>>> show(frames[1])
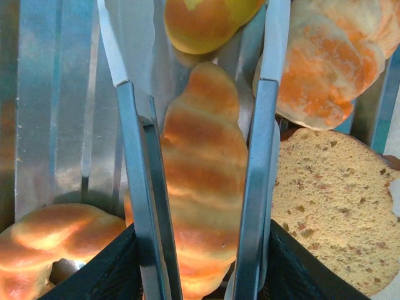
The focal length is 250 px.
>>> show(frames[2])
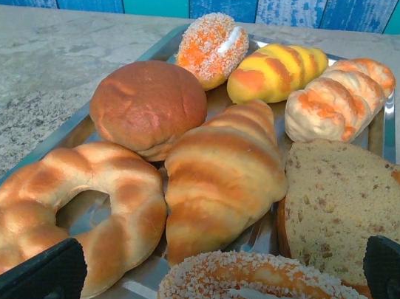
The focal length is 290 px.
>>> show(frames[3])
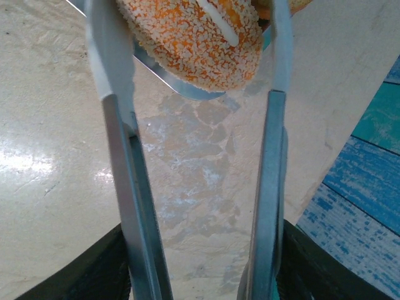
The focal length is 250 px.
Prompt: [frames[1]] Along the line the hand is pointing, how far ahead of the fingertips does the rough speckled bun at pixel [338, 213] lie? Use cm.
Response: 4.1 centimeters forward.

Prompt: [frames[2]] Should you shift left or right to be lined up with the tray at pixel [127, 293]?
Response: Left!

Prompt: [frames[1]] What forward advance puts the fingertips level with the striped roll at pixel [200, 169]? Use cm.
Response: Approximately 3.3 centimeters.

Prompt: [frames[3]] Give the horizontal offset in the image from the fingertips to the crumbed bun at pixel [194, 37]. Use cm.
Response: I'd say 0.5 centimeters to the left.

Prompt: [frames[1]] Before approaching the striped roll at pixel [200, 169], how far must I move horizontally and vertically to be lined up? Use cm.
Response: Shift it 0.2 centimeters to the left and 0.8 centimeters up.

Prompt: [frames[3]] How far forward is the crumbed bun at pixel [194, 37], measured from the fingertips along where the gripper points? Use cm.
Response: Something like 6.6 centimeters.

